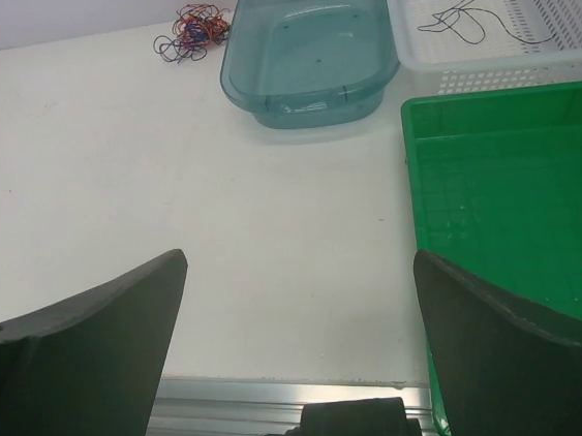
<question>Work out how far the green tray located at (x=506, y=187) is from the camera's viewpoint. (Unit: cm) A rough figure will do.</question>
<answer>Roughly 48 cm</answer>
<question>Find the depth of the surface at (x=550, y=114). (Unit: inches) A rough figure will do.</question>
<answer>Roughly 20 in</answer>
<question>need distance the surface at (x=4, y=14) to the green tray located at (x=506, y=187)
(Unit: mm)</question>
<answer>Roughly 1071 mm</answer>
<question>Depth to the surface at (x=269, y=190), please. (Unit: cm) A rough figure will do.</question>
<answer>Roughly 55 cm</answer>
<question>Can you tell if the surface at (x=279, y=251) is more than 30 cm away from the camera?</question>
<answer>Yes</answer>
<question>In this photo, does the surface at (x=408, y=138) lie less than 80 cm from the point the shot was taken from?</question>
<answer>Yes</answer>
